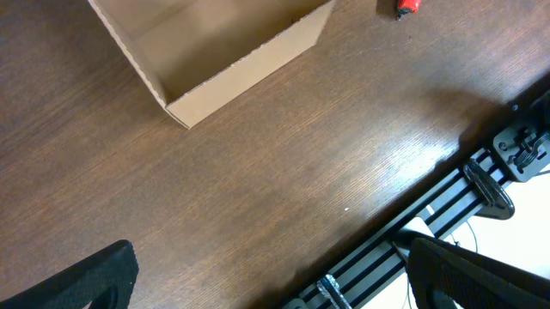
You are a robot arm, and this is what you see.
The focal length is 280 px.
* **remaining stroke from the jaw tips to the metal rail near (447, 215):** 21 cm
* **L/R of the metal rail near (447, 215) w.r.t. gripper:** Right
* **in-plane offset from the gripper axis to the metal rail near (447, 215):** 21 cm right, then 15 cm down
